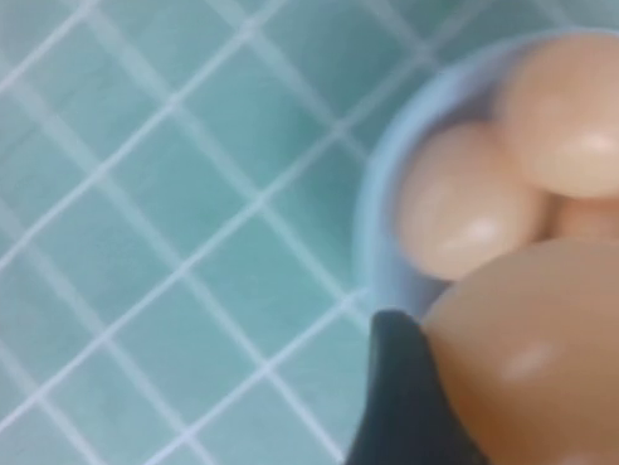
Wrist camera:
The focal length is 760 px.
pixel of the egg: column 580, row 377
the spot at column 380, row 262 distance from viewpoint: 24 cm
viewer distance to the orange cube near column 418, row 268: No orange cube in this image
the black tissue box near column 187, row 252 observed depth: Black tissue box not found
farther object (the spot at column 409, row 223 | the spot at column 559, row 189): The spot at column 409, row 223
